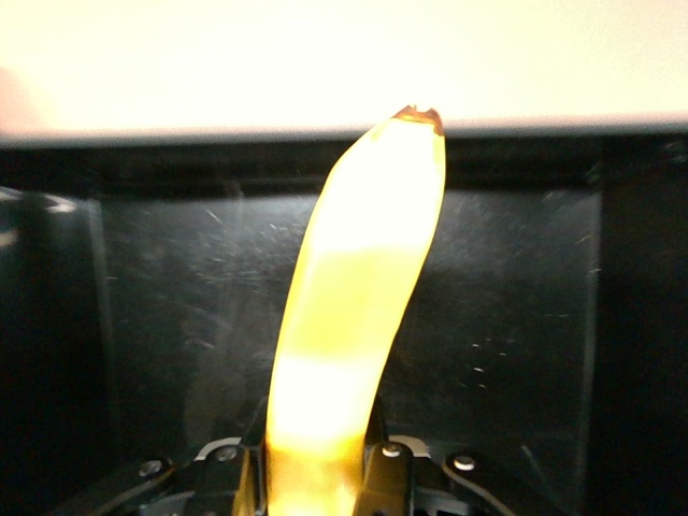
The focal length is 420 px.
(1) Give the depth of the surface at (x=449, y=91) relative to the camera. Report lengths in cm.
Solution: Around 23cm.
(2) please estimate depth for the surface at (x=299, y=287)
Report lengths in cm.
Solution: Around 12cm.
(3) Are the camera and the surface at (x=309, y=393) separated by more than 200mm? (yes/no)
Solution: No.
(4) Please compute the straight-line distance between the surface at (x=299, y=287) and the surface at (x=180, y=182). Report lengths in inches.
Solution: Around 7in.
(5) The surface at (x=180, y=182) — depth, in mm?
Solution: Around 249mm.
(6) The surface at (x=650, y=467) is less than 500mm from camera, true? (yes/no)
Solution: Yes.
